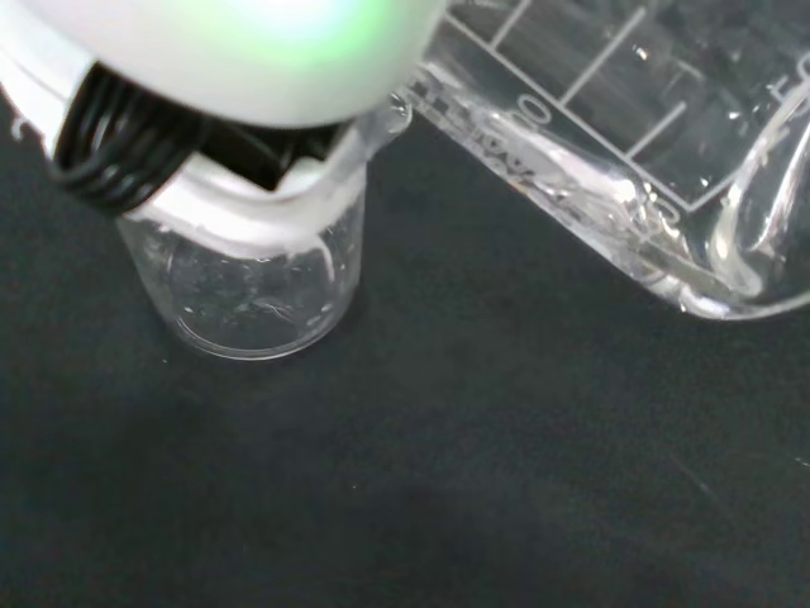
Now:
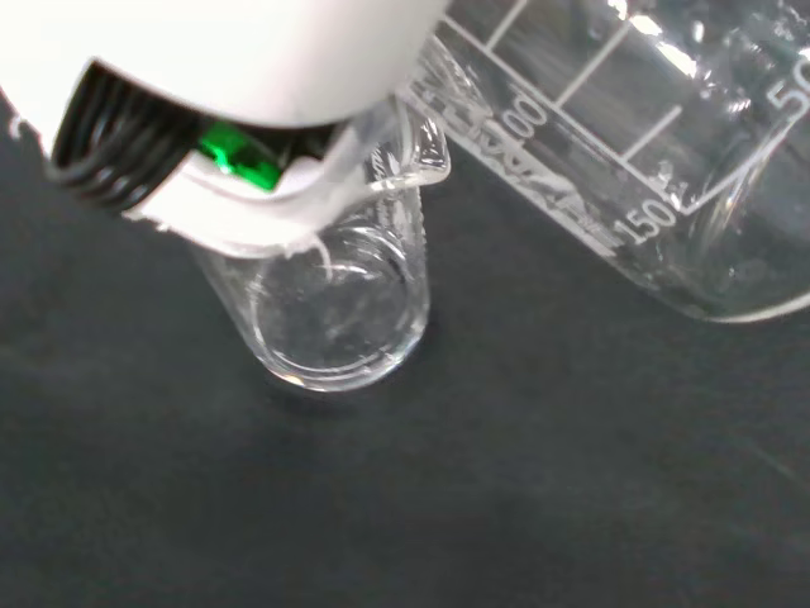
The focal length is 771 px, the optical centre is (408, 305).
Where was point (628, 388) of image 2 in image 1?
[554, 388]
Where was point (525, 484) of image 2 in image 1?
[438, 479]
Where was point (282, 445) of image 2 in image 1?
[176, 414]
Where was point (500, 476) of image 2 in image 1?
[412, 469]
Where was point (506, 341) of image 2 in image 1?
[434, 327]
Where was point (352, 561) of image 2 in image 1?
[240, 548]
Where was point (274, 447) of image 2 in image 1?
[166, 416]
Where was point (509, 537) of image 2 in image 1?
[415, 534]
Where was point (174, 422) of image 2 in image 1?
[53, 377]
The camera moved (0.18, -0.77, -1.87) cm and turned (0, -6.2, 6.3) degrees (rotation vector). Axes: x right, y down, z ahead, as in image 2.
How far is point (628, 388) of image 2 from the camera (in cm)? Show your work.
Same point in image 1: (554, 388)
Lens distortion: small
With the camera's turn undone = (554, 388) rotated by (0, 6.2, -6.3) degrees = (651, 369)
Parallax in x = 651 - 628 = 23 px
Pixels from centre = 651 - 408 = 243 px
Depth = (focal length · move right - pixels from centre · move ahead) / parallax = (771 · 0.18 - 243 · (-1.87)) / 23 = (138.78 - (-454.41)) / 23 = 593.19 / 23 = 25.8 cm
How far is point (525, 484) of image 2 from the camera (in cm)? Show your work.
Same point in image 1: (438, 479)
Lens distortion: small
With the camera's turn undone = (438, 479) rotated by (0, 6.2, -6.3) degrees = (541, 472)
Parallax in x = 541 - 525 = 16 px
Pixels from centre = 541 - 408 = 133 px
Depth = (focal length · move right - pixels from centre · move ahead) / parallax = (771 · 0.18 - 133 · (-1.87)) / 16 = (138.78 - (-248.71)) / 16 = 387.49 / 16 = 24.2 cm
